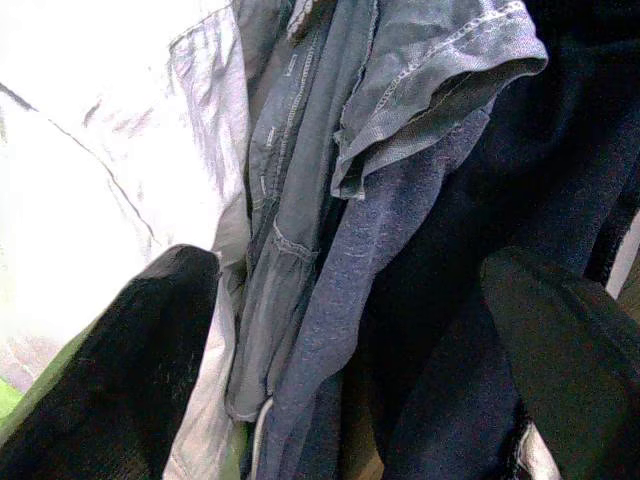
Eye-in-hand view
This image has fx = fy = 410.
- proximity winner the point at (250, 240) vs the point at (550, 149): The point at (550, 149).
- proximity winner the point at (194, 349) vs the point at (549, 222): The point at (194, 349).
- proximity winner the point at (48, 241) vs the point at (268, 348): The point at (48, 241).
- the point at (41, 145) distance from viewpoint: 166 millimetres.
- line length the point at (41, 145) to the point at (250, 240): 229 millimetres.
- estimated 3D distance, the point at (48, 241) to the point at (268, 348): 248 millimetres.
